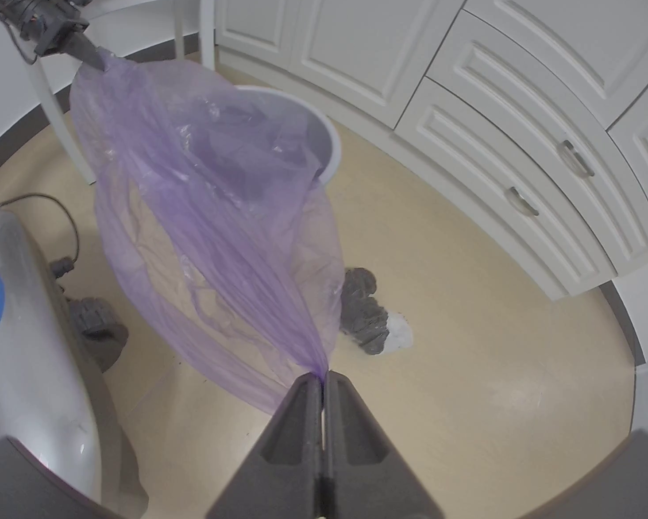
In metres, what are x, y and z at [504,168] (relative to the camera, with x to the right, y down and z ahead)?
(0.459, -0.226, 0.468)

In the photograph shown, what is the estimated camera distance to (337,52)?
0.49 m

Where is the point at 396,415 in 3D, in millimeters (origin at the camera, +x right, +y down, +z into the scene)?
(131, 280, 357)

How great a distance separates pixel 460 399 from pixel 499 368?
0.15 m

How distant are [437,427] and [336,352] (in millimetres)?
260

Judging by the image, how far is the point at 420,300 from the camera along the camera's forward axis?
18.49 inches

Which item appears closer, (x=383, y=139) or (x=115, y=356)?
(x=115, y=356)

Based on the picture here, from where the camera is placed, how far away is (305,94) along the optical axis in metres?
0.66

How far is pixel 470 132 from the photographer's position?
464 millimetres

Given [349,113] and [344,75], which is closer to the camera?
[344,75]

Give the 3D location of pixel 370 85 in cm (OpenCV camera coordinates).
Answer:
(12.9, -47.1, 52.5)

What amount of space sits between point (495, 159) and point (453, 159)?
0.11 metres

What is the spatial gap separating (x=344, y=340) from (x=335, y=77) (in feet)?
2.26

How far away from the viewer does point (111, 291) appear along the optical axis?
317 mm

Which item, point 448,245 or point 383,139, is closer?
point 448,245

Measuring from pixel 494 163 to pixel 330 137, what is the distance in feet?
1.60

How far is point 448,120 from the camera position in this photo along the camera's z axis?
0.48 meters

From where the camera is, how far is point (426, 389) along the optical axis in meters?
0.39

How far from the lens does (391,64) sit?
0.46m

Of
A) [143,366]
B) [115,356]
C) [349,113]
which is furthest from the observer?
[349,113]

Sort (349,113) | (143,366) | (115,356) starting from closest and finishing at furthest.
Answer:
(115,356) < (143,366) < (349,113)

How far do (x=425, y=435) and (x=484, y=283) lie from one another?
1.339ft

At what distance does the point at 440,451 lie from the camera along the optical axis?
13.40 inches
